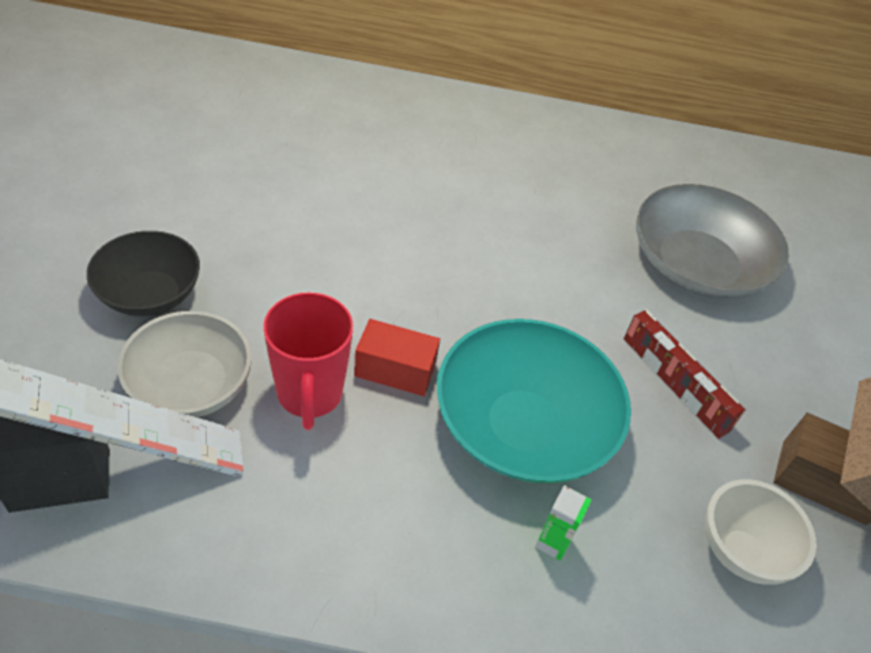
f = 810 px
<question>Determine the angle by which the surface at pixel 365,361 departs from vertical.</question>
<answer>1 deg</answer>
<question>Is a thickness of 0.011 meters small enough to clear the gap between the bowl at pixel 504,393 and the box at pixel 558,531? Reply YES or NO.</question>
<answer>YES</answer>
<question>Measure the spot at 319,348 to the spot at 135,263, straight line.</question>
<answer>0.223 meters</answer>
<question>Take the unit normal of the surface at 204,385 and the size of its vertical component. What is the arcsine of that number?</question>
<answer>90 deg</answer>
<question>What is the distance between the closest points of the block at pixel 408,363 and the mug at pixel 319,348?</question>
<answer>0.010 meters</answer>
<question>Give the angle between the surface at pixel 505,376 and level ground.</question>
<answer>28 deg</answer>
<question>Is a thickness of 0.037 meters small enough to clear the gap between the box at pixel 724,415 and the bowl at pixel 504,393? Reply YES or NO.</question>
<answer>YES</answer>
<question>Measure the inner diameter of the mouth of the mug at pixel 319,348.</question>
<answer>0.071 meters</answer>
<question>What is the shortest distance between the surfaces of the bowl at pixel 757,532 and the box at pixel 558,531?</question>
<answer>0.106 meters</answer>
